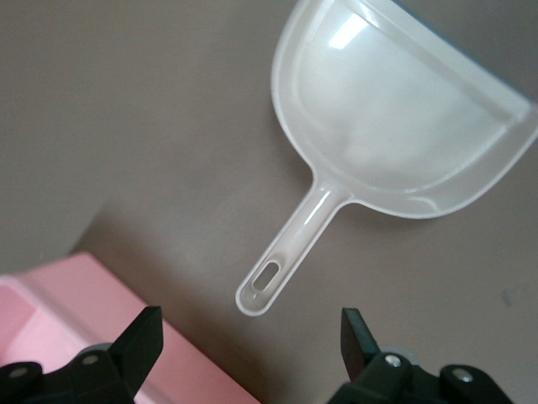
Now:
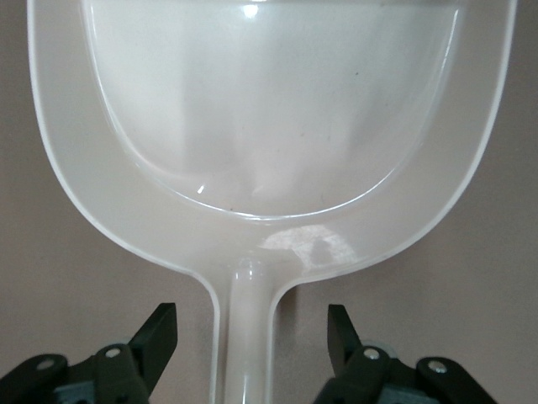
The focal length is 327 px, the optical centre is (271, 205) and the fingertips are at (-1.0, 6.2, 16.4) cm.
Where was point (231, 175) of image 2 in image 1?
[338, 135]
